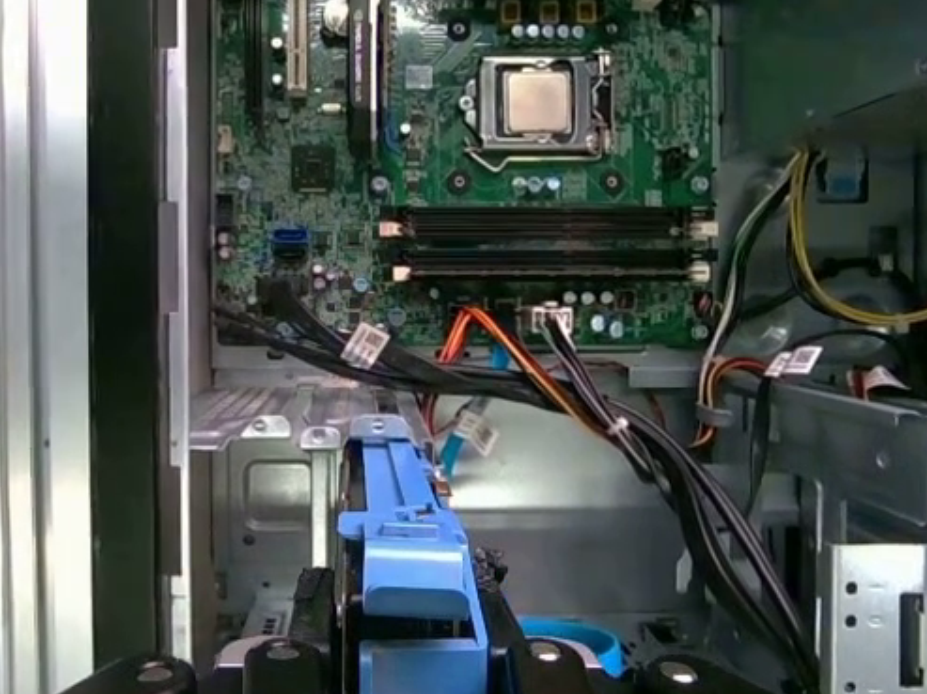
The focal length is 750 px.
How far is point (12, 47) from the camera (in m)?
0.38
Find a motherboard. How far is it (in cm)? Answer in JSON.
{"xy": [467, 91], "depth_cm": 36.1}
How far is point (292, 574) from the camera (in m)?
0.38
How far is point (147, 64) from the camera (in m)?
0.21
